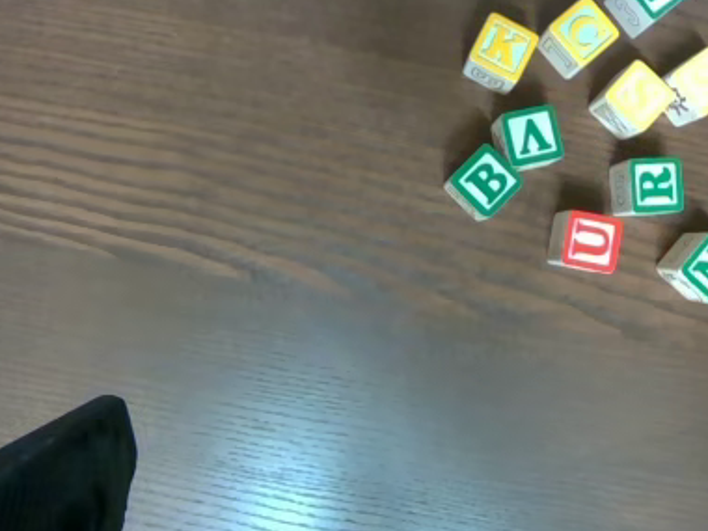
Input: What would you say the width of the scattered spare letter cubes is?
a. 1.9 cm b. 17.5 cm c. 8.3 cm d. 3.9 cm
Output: d
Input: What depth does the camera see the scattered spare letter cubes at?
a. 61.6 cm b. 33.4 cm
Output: b
